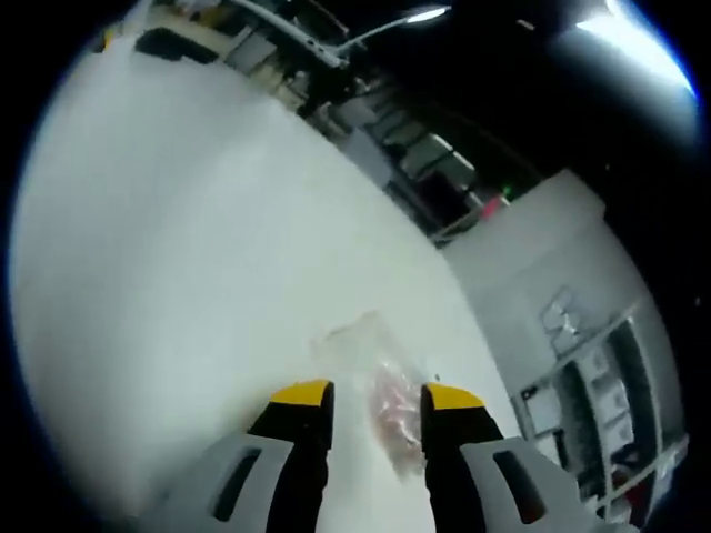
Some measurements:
Q1. How far away does point x=330, y=215 sit from the point where this was shot? [cm]
A1. 25.6 centimetres

Q2. Depth order question: does point x=210, y=295 come after point x=429, y=251 going away from the camera? Return a boolean.
A2. False

Q3. Report the depth value at point x=507, y=404. [cm]
A3. 56.8 centimetres

Q4. Which one is closer to the lens, point x=498, y=283 or point x=299, y=277, in this image?
A4. Point x=299, y=277

Q5. Please report the distance between the lens and point x=510, y=426. [cm]
A5. 46.9 centimetres

Q6. Estimate, in the real 3D scene, the distance from point x=330, y=215 to point x=498, y=283. [cm]
A6. 239.0 centimetres

Q7. In the actual world, point x=429, y=251 is how far from point x=510, y=426? [cm]
A7. 57.9 centimetres

